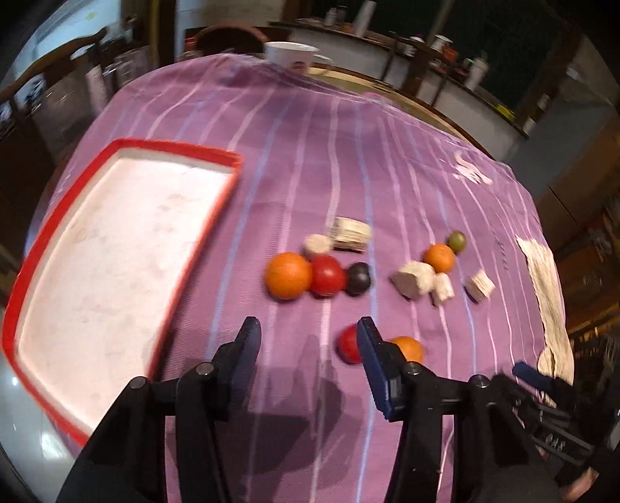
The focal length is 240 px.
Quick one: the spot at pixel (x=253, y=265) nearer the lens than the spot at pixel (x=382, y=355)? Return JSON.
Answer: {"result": false}
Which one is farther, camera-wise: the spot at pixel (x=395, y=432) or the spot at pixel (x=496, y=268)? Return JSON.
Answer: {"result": "spot at pixel (x=496, y=268)"}
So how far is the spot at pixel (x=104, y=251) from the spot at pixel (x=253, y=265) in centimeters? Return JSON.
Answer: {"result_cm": 15.5}
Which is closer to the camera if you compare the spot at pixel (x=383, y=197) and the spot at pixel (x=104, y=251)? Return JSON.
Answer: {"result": "spot at pixel (x=104, y=251)"}
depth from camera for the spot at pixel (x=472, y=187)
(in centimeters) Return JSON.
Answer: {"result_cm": 34.3}
